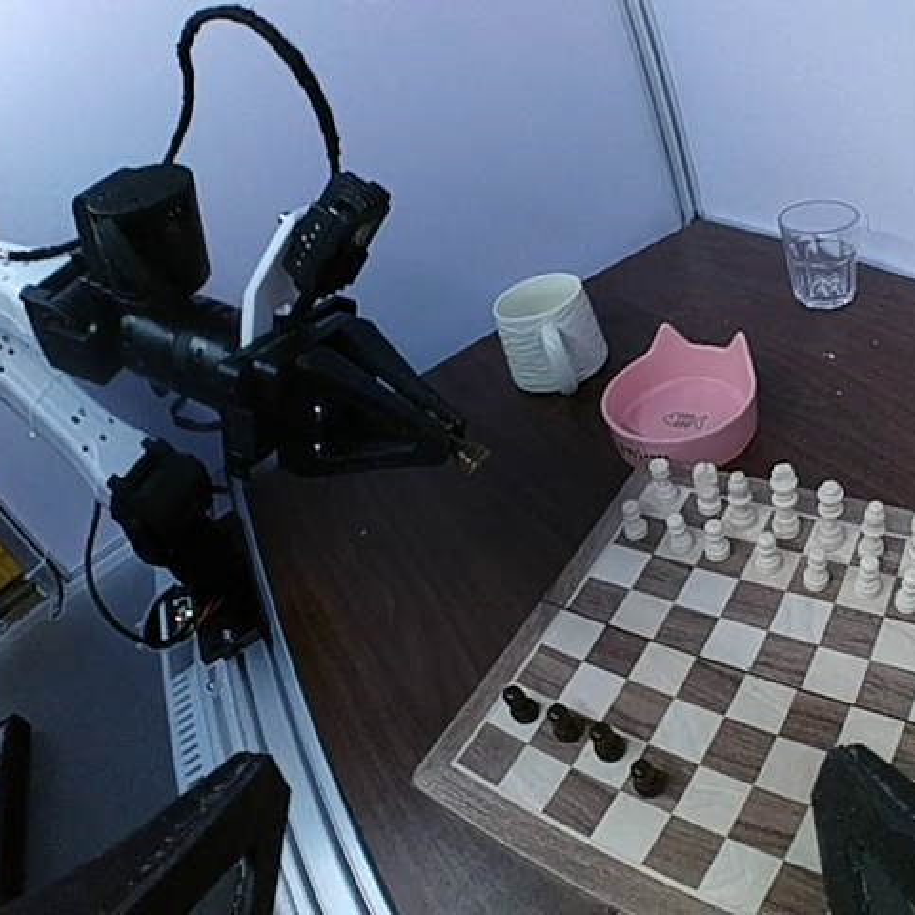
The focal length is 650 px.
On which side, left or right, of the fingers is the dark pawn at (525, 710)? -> Left.
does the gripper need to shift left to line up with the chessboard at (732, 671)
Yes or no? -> No.
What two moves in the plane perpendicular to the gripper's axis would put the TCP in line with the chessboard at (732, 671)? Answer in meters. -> Right 0.102 meters, down 0.155 meters.
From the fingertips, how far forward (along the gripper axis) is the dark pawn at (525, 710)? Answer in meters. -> 0.192 meters.
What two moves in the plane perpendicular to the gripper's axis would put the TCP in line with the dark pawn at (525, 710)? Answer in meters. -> Left 0.011 meters, down 0.181 meters.
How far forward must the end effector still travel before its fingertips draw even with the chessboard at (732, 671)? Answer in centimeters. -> 19.2 centimeters.
